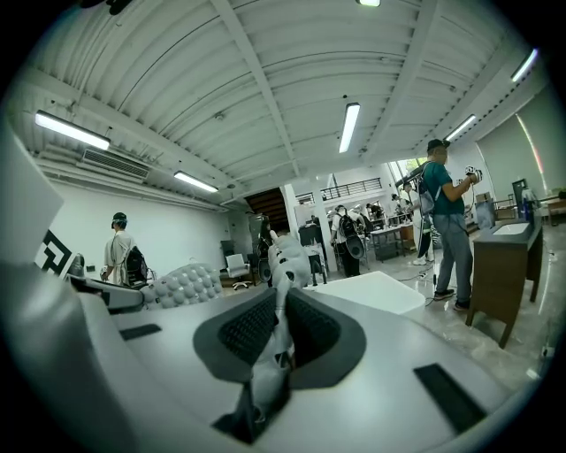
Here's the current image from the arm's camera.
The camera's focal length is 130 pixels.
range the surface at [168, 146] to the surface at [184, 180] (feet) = 2.3
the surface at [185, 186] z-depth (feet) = 9.5
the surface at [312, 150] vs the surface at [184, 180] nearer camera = surface at [184, 180]
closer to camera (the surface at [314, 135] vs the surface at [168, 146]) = surface at [168, 146]
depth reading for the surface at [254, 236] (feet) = 13.3
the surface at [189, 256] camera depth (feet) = 10.6
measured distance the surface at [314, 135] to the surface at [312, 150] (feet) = 1.7
